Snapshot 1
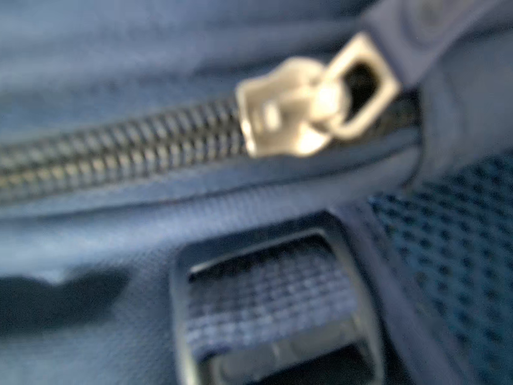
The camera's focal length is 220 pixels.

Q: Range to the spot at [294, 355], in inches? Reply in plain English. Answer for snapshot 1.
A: The picture puts the spot at [294, 355] at a depth of 2.8 in.
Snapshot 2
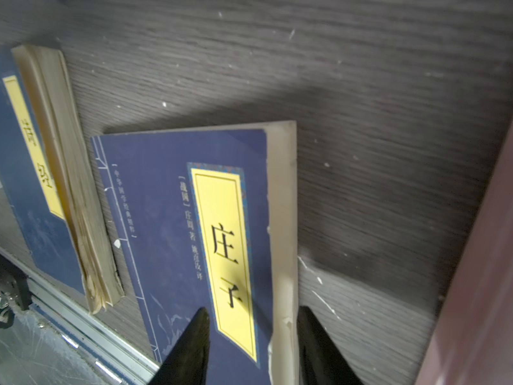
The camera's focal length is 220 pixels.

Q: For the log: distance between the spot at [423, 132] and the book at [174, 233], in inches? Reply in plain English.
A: Taking depth into account, the spot at [423, 132] and the book at [174, 233] are 4.9 in apart.
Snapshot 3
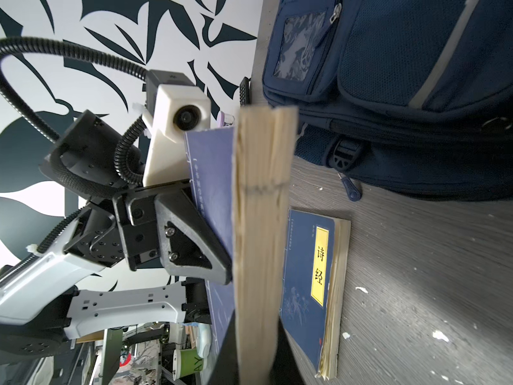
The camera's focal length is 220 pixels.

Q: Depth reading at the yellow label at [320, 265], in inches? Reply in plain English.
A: The camera is separated from the yellow label at [320, 265] by 11.3 in.
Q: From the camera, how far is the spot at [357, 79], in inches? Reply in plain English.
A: Measured from the camera, the spot at [357, 79] is 7.9 in away.
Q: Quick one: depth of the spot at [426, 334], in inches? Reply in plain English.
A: The z-distance from the camera to the spot at [426, 334] is 7.3 in.
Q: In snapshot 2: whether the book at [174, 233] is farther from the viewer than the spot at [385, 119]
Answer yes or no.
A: Yes.
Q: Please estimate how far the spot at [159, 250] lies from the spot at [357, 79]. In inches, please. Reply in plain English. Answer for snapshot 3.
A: Between the spot at [159, 250] and the spot at [357, 79], the distance is 9.0 in.
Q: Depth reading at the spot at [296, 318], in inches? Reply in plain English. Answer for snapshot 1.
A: The camera's distance to the spot at [296, 318] comes out to 2.9 in.
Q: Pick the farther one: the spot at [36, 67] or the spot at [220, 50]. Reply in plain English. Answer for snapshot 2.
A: Between the spot at [36, 67] and the spot at [220, 50], the object deeper in the scene is the spot at [36, 67].
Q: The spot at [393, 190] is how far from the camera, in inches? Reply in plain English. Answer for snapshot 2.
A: The range from the camera to the spot at [393, 190] is 3.5 in.
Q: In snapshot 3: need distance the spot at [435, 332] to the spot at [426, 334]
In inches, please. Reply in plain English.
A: Straight-line distance, the spot at [435, 332] to the spot at [426, 334]: 0.4 in.
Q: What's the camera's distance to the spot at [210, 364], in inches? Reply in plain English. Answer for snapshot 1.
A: The camera's distance to the spot at [210, 364] comes out to 2.5 in.
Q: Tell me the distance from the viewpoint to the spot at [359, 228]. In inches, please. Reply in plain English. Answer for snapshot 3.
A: The distance from the camera to the spot at [359, 228] is 10.1 in.
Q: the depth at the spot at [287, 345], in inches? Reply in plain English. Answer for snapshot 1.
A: Looking through the camera, the spot at [287, 345] is about 2.8 in away.
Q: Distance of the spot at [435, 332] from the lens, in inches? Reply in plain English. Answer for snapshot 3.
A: The picture puts the spot at [435, 332] at a depth of 7.0 in.
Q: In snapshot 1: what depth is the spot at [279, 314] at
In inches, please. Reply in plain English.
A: The picture puts the spot at [279, 314] at a depth of 2.9 in.
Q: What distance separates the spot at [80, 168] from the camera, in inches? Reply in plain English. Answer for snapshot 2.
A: The spot at [80, 168] is at a depth of 6.0 in.
